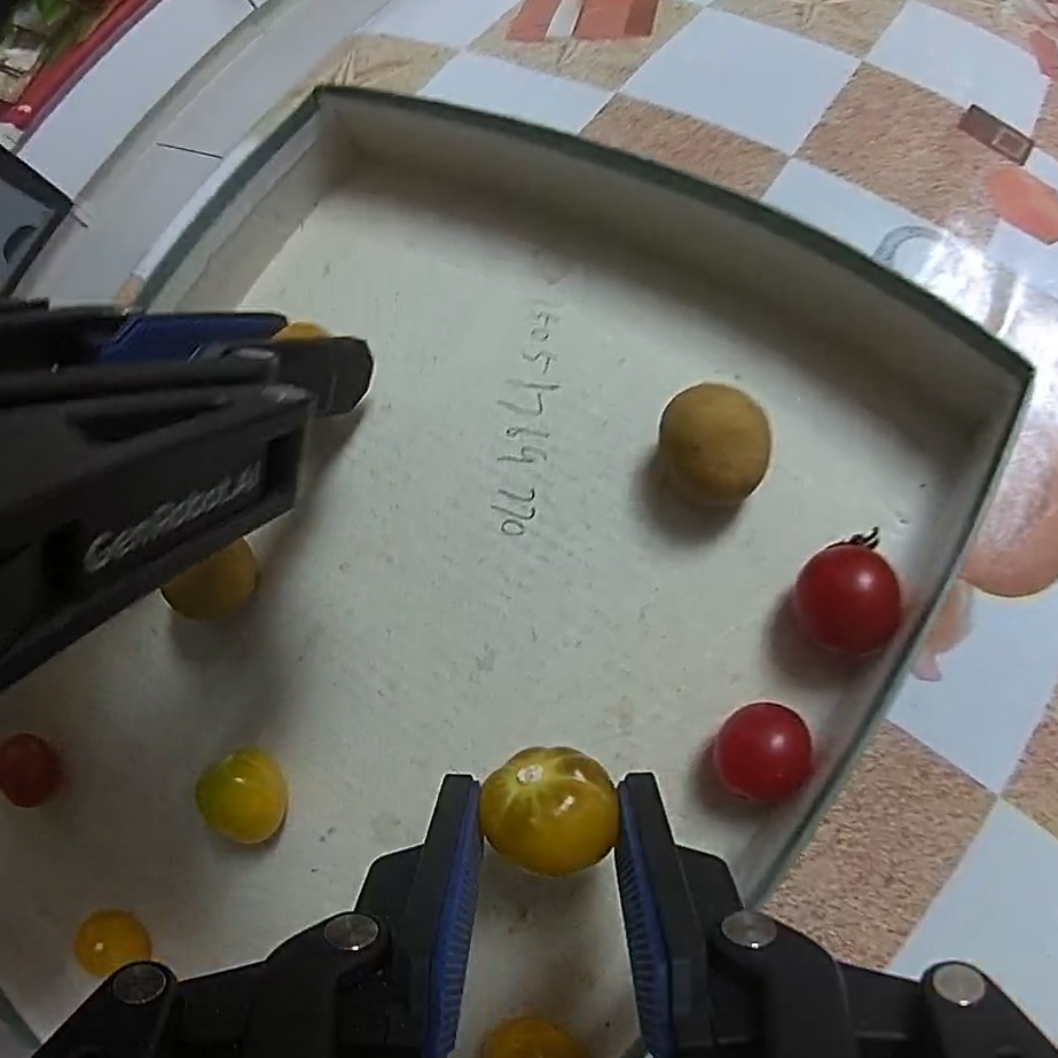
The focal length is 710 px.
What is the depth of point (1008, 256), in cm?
14.9
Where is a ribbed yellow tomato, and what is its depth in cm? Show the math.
Pixel: (548, 810)
Opposite edges: (548, 747), (548, 877)
Span in the image = 877 - 747 = 130 px
True span: about 2.1 cm
Depth = focal length * true span / span in the image = 710 * 2.1 / 130 = 11.5 cm
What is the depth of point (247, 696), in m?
0.17
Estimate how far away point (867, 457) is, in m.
0.15
